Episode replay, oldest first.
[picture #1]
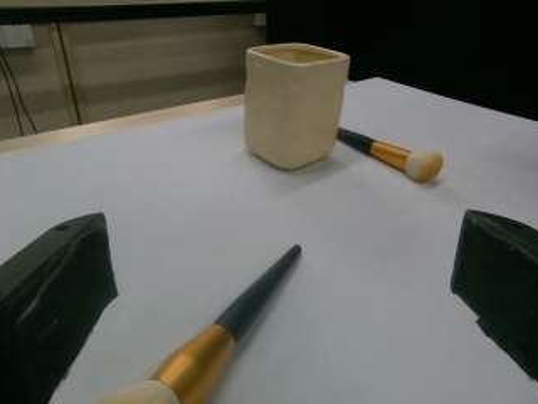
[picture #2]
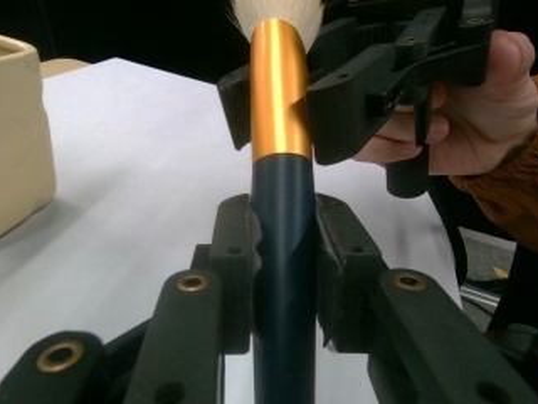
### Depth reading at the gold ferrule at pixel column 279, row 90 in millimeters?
99

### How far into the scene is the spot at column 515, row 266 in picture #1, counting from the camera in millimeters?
76

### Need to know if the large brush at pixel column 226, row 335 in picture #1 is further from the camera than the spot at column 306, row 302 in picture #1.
no

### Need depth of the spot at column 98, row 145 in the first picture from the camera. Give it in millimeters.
403

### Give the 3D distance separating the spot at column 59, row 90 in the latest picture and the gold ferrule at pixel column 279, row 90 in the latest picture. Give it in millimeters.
433

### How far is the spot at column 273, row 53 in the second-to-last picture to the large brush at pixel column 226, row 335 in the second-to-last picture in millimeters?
301

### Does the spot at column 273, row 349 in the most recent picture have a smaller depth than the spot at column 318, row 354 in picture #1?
yes

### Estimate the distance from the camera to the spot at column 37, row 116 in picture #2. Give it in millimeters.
214

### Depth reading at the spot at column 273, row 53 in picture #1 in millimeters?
385

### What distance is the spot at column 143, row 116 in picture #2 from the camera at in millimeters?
409

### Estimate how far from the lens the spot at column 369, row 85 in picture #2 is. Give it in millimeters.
101

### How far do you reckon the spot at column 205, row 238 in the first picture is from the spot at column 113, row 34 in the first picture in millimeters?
1423

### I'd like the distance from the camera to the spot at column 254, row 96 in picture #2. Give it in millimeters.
101

